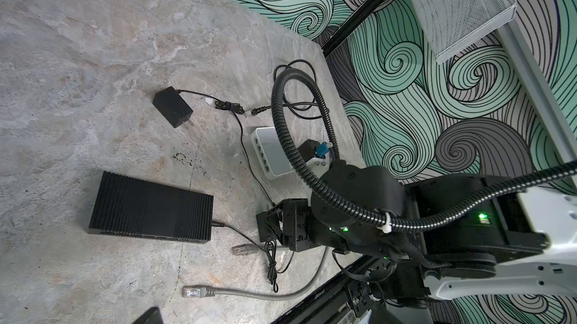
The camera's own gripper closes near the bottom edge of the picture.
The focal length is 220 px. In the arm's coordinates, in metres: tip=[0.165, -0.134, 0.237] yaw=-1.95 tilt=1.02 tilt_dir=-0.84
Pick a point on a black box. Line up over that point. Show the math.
Black box: pixel (139, 208)
Going straight down, the gripper lands at: (155, 301)
Offset right in the picture ≈ -0.040 m
Offset up in the picture ≈ 0.099 m
Picture right, in the arm's axes = (cos(yaw), sin(yaw)) = (cos(-1.95), sin(-1.95)) = (-0.370, -0.929)
Picture up, in the arm's axes = (-sin(yaw), cos(yaw)) = (0.929, -0.370)
Move = offset right * picture right + offset up * picture up = -0.040 * (-0.370, -0.929) + 0.099 * (0.929, -0.370) = (0.107, 0.001) m
Target = tip + move = (0.165, -0.134) + (0.107, 0.001) = (0.272, -0.133) m
Distance to move = sqrt(0.107^2 + 0.001^2) = 0.107 m
Lined up before the move (within 0.02 m)? 0.107 >= 0.02, so no
